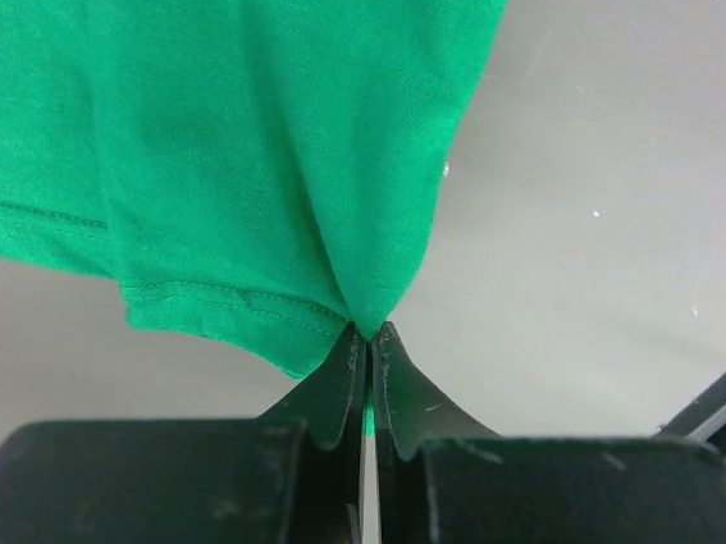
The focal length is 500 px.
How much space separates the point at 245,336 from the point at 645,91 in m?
0.15

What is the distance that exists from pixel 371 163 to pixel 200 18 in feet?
0.19

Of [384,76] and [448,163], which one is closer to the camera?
[384,76]

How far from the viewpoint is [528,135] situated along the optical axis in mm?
147

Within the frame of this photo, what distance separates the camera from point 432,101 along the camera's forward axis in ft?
0.43

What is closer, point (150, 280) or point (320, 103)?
point (320, 103)

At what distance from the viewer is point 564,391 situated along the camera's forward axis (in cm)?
20.5

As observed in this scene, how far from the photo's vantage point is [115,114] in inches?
5.64

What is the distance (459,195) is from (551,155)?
0.097ft

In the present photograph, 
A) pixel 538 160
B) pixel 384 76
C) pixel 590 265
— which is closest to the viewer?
pixel 384 76

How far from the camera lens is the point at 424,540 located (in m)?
0.04

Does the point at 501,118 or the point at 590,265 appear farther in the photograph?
the point at 590,265

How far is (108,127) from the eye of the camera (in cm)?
14.6

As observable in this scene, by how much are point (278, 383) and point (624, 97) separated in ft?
0.52

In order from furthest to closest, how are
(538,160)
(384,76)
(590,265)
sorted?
(590,265)
(538,160)
(384,76)

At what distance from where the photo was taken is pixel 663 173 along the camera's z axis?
152mm

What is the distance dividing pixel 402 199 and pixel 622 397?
0.455 ft

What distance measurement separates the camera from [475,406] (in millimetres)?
211

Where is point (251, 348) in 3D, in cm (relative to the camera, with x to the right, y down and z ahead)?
(-4.0, 2.8, 18.2)

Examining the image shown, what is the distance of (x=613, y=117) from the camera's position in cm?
14.3

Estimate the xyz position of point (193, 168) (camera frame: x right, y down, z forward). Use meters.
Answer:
(-0.050, -0.031, 0.148)

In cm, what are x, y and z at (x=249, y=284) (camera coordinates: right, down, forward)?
(-3.8, 0.4, 16.8)

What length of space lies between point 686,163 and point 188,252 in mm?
158
